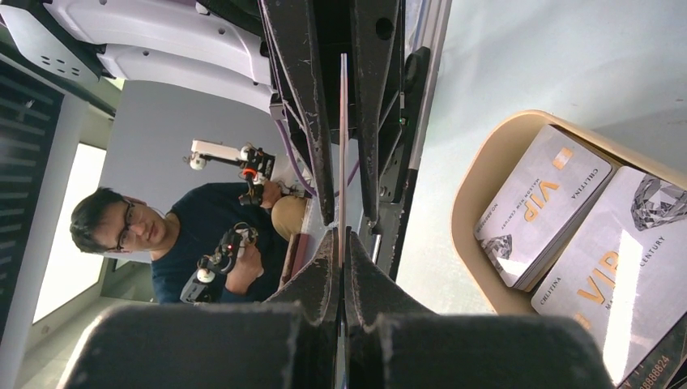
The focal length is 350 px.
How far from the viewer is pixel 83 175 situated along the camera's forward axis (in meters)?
3.61

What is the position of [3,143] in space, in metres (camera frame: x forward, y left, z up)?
(2.795, 2.767, 0.417)

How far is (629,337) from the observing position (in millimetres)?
144

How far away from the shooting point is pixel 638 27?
19.3 centimetres

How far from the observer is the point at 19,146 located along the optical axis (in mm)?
2938

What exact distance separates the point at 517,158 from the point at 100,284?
218.70 inches

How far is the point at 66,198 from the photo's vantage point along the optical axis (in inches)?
131.14

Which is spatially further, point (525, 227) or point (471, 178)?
point (471, 178)

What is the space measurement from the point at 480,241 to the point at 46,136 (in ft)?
13.68

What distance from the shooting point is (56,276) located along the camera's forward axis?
3.57 metres

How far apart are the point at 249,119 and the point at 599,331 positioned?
217.5 centimetres

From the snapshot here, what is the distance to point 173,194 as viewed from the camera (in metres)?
2.00

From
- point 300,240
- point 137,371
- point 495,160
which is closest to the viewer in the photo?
point 137,371

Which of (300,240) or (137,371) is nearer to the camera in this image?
(137,371)

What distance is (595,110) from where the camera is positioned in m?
0.21

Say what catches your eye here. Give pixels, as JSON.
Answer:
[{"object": "card", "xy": [342, 146]}]

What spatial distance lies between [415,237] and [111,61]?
13.98 inches

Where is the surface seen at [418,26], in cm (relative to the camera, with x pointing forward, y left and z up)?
(48.3, -10.0, 23.4)
